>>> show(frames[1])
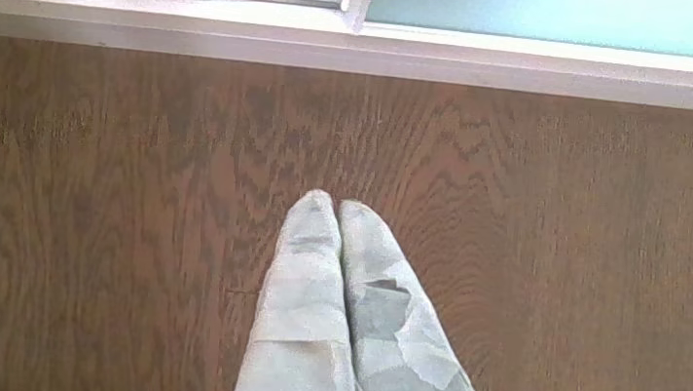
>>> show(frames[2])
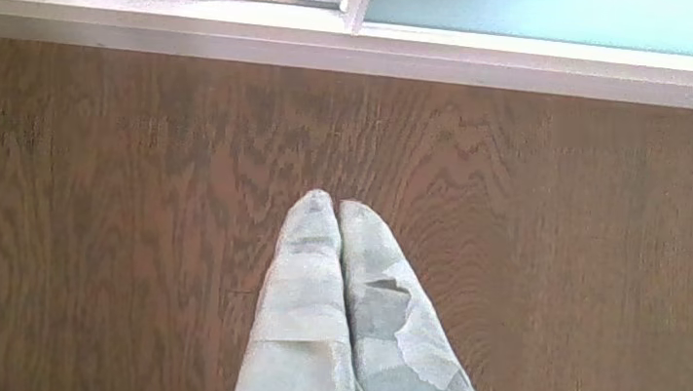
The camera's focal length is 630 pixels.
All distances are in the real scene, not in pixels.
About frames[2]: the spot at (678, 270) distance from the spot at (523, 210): 17 cm
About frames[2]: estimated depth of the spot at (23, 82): 60 cm
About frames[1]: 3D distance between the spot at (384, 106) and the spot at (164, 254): 27 cm
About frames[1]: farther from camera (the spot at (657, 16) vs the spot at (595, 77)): the spot at (595, 77)
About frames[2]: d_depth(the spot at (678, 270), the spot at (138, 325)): 10 cm
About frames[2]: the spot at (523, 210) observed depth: 67 cm
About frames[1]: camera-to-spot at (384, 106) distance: 66 cm
